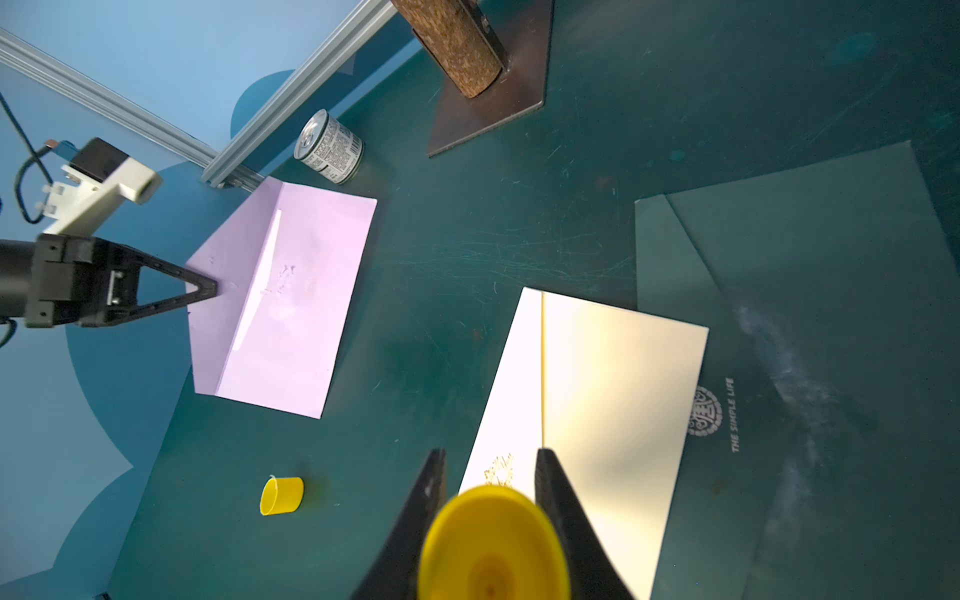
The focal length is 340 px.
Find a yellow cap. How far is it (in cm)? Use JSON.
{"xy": [282, 497], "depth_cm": 30.0}
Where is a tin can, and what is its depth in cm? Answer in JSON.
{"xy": [330, 144], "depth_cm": 46.0}
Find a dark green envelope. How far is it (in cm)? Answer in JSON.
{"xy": [811, 250], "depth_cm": 15.5}
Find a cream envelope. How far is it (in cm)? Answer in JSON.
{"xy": [618, 395], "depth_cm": 18.2}
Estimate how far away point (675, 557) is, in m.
0.147
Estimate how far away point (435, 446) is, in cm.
24.0
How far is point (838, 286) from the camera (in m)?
0.146
